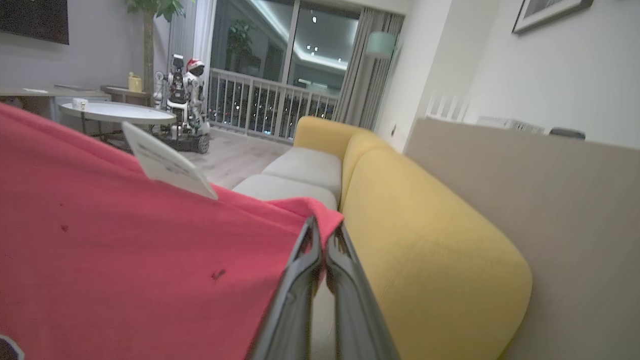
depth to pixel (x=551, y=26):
101 cm
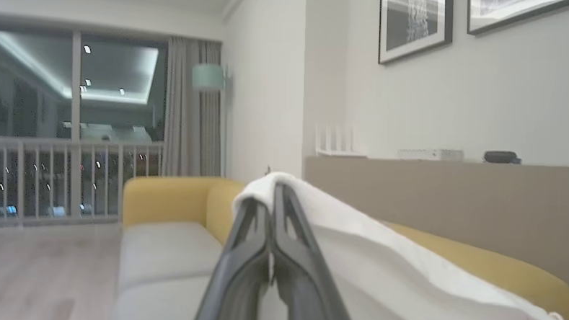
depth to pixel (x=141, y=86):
390 cm
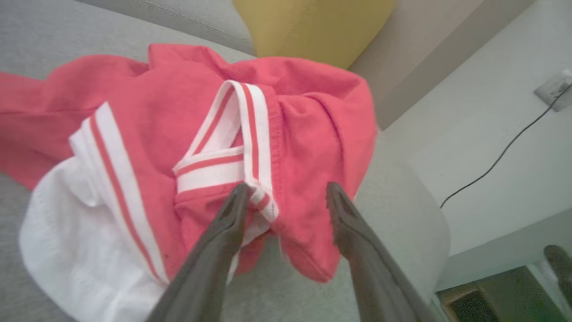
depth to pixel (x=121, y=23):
24 cm
